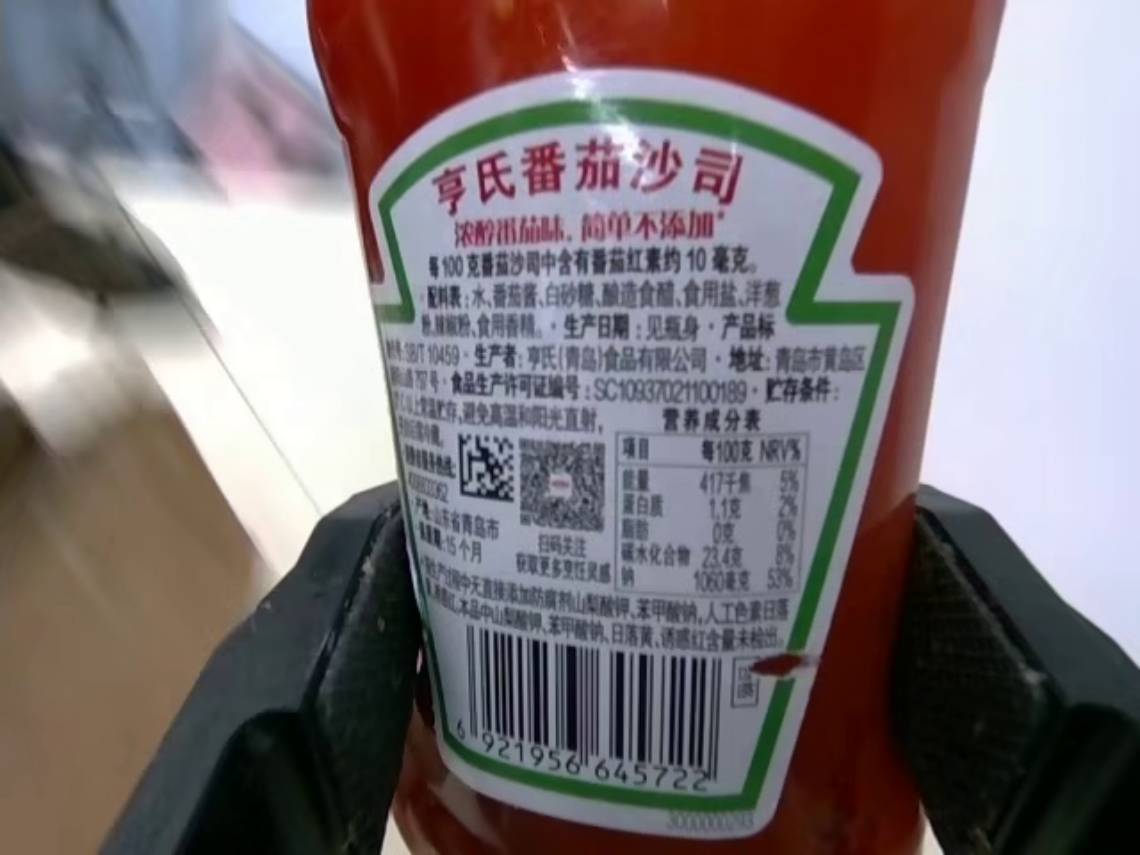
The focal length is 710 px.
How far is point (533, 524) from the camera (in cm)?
6.3
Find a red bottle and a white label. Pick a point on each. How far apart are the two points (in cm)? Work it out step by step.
Red bottle: pixel (659, 223), depth ≈ 5.6 cm
White label: pixel (643, 355), depth ≈ 5.8 cm
Gap across the image ≈ 1.0 cm
Depth gap = 5.8 - 5.6 = 0.2 cm
Straight-line distance = sqrt(gap across the image^2 + depth gap^2) = sqrt(1.0^2 + 0.2^2) = 1.0 cm
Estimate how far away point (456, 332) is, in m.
0.063
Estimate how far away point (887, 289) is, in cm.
5.9
